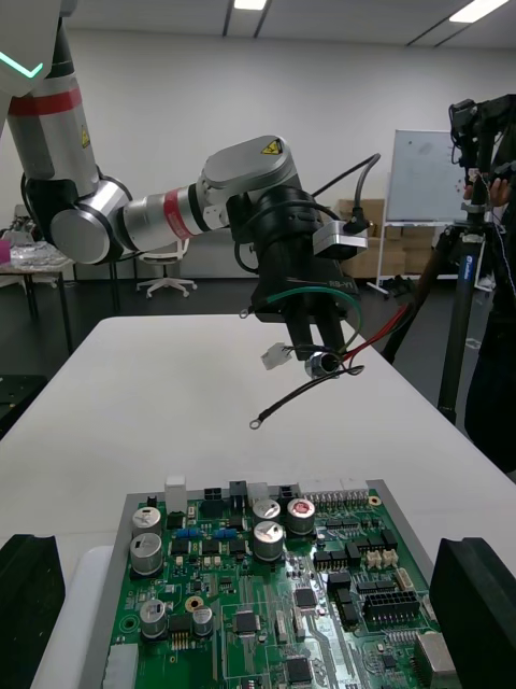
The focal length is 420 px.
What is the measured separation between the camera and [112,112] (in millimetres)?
4918

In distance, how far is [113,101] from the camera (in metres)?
4.878

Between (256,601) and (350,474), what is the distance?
0.361 m

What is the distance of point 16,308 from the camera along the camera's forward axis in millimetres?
4251

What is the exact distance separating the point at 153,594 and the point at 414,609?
0.139 metres

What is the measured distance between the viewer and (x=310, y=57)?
4988 millimetres

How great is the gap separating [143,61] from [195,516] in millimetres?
5780

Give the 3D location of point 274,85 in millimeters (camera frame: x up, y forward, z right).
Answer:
(3123, 5034, 272)

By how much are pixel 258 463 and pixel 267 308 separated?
23.7 cm

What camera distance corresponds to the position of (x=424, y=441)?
0.648 m

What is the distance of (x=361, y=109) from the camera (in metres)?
5.213

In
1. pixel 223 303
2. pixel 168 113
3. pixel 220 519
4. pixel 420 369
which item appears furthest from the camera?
pixel 168 113

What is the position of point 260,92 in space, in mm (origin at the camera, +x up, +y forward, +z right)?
(3047, 5040, 104)

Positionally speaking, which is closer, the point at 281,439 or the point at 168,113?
the point at 281,439

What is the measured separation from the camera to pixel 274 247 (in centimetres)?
45.9

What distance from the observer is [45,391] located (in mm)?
790

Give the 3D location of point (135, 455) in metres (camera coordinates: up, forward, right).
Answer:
(-0.154, 0.590, -0.162)

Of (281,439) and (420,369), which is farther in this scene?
(420,369)

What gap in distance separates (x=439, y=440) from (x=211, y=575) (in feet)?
1.696

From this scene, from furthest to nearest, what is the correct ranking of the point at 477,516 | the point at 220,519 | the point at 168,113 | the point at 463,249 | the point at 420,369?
the point at 168,113 > the point at 420,369 > the point at 463,249 > the point at 477,516 > the point at 220,519

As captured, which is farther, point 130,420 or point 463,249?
point 463,249

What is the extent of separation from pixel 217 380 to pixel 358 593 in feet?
2.048

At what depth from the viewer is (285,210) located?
0.471 meters
